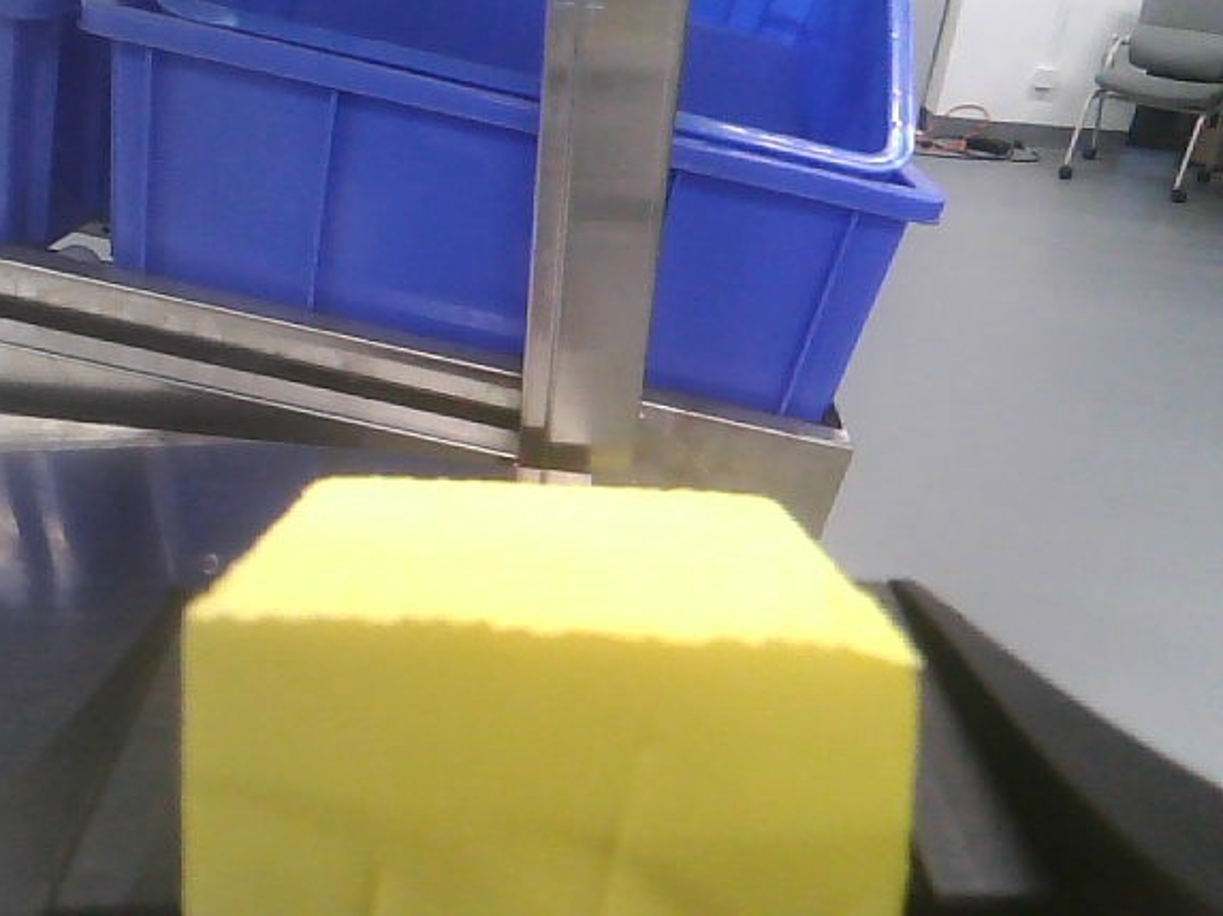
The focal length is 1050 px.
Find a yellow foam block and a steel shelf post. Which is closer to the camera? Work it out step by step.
Yellow foam block: pixel (553, 744), depth ≈ 7.4 cm
Steel shelf post: pixel (602, 167), depth ≈ 49.5 cm
Compare the depths: 7.4 < 49.5
Closer: yellow foam block
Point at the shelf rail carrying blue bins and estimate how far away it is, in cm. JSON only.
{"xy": [457, 191], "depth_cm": 58.0}
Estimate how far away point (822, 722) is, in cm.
7.3
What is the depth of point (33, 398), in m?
0.579
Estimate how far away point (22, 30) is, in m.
0.564
